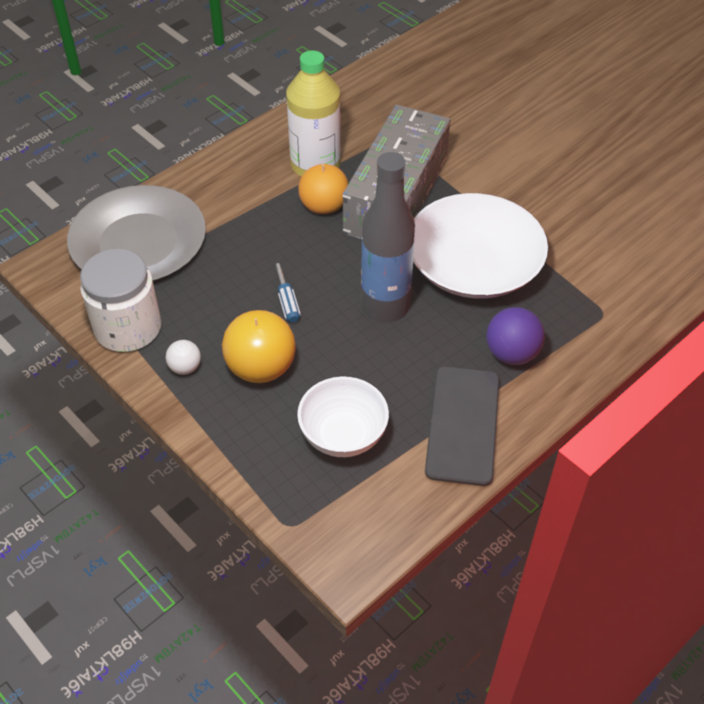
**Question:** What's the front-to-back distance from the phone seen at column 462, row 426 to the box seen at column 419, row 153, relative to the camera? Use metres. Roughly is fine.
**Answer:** By about 0.2m.

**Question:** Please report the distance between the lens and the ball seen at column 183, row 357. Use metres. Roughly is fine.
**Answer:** About 1.2m.

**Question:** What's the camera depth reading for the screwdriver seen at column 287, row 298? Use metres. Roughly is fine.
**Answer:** About 1.3m from the camera.

